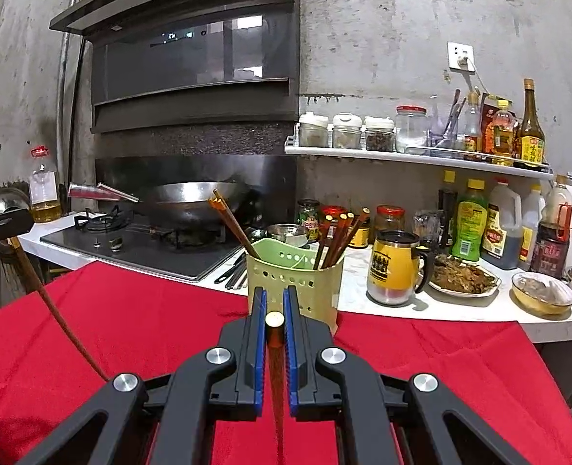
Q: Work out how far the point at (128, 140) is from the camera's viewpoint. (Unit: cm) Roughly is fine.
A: Approx. 107 centimetres
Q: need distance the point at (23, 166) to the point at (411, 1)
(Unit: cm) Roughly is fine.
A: Approx. 171 centimetres
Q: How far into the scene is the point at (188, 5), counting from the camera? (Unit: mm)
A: Approx. 760 millimetres
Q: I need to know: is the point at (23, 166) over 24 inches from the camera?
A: Yes
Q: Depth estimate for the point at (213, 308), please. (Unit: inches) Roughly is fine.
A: Approx. 21 inches
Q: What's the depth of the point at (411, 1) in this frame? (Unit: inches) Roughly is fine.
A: Approx. 26 inches
